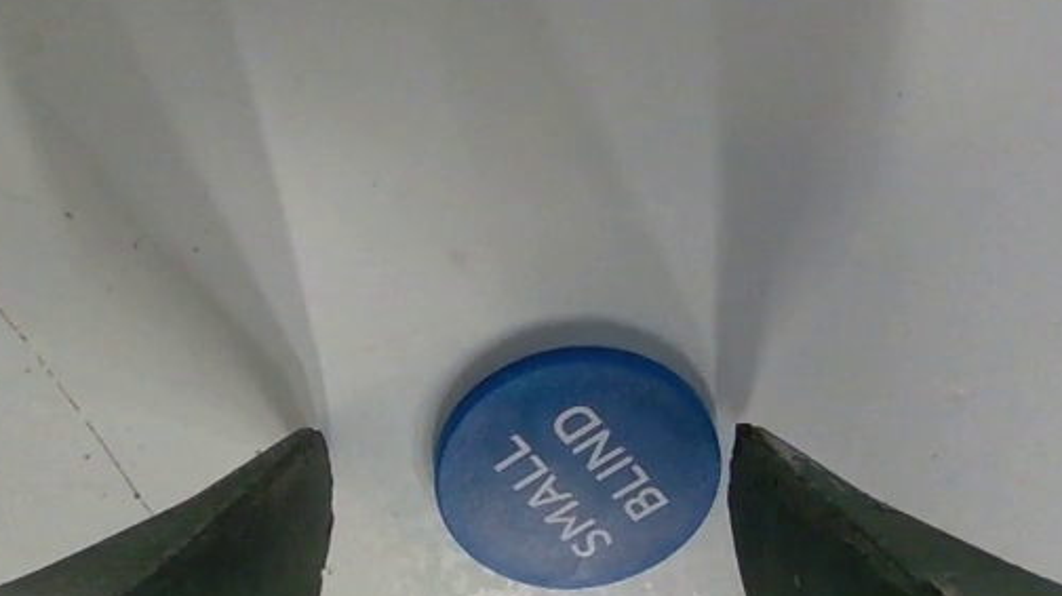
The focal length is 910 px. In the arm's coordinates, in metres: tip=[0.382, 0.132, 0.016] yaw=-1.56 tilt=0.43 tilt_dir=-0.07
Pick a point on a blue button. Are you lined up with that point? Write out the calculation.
Blue button: pixel (578, 443)
Where the gripper would land: (529, 446)
Gap right in the picture ≈ 0.008 m
Gap up in the picture ≈ 0.001 m
Picture right, in the arm's axes = (cos(yaw), sin(yaw)) = (cos(-1.56), sin(-1.56)) = (0.011, -1.000)
Picture up, in the arm's axes = (-sin(yaw), cos(yaw)) = (1.000, 0.011)
Move = gap right × picture right + gap up × picture up = 0.008 × (0.011, -1.000) + 0.001 × (1.000, 0.011) = (0.001, -0.008) m
Target = tip + move = (0.382, 0.132) + (0.001, -0.008) = (0.383, 0.124) m
Length of the move = √(0.001² + (-0.008)²) = 0.008 m
Lined up (within 0.02 m)? 0.008 < 0.02, so yes
